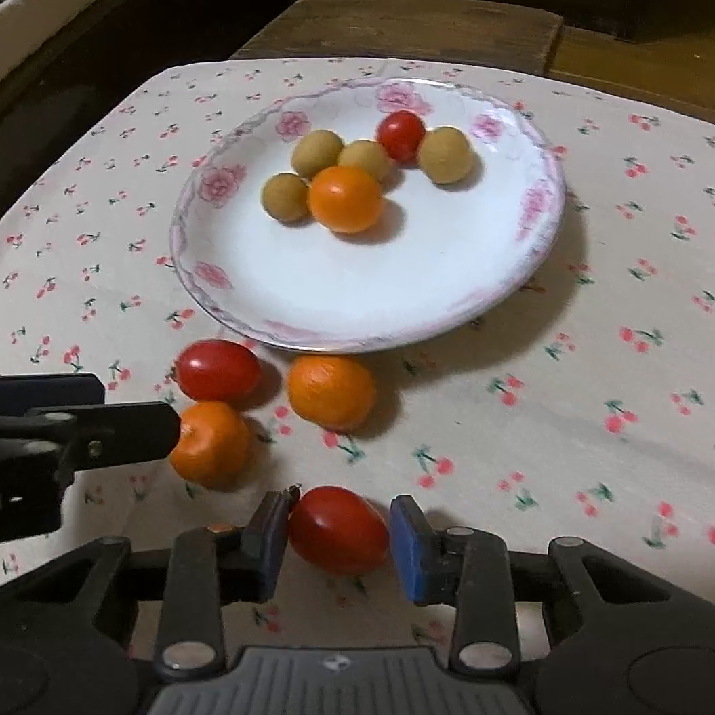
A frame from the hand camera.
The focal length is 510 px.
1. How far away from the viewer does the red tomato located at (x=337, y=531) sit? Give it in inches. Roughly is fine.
5
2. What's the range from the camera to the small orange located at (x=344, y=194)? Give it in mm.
217
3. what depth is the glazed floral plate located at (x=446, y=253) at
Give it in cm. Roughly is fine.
22
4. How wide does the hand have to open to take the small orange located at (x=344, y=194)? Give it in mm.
35
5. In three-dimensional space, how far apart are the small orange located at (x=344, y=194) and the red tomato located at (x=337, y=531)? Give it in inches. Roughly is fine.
6
